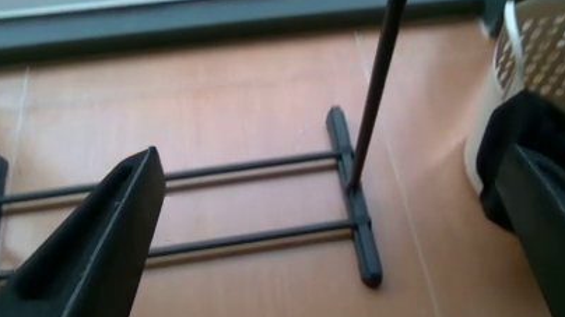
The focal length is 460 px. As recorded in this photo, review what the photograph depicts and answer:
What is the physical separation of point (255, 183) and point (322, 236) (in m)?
0.16

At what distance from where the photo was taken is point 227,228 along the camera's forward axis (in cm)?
79.5

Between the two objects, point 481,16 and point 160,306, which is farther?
point 481,16

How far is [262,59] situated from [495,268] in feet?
1.98

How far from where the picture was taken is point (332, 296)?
0.74 meters

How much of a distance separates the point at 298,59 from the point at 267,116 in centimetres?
15.5

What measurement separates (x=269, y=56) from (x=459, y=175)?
0.45m

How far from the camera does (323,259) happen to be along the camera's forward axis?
0.77 metres

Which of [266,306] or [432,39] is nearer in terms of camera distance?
[266,306]

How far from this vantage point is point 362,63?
0.96 m

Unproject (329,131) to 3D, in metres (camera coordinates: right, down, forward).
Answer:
(0.089, -0.050, 0.872)

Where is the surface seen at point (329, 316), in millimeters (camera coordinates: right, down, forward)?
(75, 256, 722)

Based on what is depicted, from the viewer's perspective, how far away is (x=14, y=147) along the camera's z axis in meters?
0.87

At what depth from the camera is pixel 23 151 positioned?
0.86m

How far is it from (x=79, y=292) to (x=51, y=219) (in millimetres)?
760

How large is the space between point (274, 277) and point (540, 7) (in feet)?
2.10

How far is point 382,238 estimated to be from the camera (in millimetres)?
784

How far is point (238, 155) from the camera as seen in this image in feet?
2.80

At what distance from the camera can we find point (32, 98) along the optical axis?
0.92 m

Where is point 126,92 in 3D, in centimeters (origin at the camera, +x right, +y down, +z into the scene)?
(-30.9, -12.9, 92.0)
